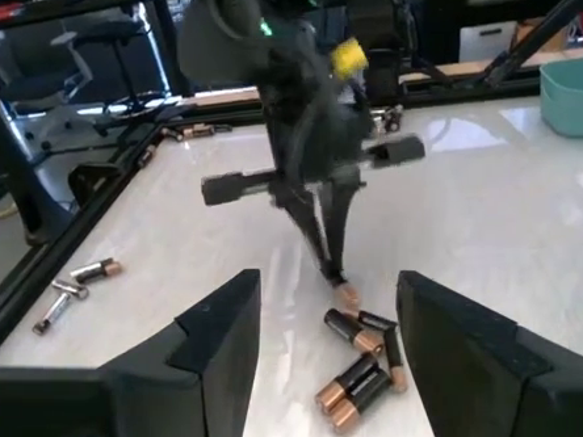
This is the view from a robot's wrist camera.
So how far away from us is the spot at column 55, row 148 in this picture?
about 313.1 cm
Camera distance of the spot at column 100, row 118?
about 334.6 cm
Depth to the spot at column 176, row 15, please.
about 212.2 cm
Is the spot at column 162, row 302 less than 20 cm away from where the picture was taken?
nope
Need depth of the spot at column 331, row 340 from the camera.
about 32.6 cm
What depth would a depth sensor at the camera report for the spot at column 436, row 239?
about 39.7 cm
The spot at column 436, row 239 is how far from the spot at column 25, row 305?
about 39.8 cm
